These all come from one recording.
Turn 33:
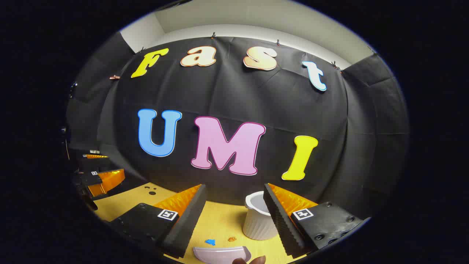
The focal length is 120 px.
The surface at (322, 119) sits 49.3 centimetres from the camera.
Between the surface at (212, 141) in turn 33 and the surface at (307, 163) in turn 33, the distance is 50.2 centimetres.
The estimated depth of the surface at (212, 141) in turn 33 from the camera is 50.7 centimetres.
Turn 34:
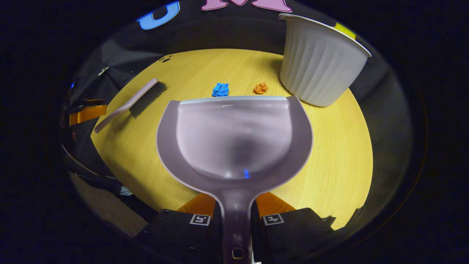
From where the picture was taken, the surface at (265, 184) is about 12.4 centimetres away.
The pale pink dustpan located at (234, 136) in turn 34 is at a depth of 17.3 centimetres.
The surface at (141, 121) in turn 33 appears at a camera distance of 48.9 centimetres.
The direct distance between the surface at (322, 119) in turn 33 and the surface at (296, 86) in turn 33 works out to 24.2 centimetres.
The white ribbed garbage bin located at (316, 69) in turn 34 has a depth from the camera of 15.0 centimetres.
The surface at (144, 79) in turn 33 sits 46.7 centimetres from the camera.
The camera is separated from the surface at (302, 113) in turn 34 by 14.6 centimetres.
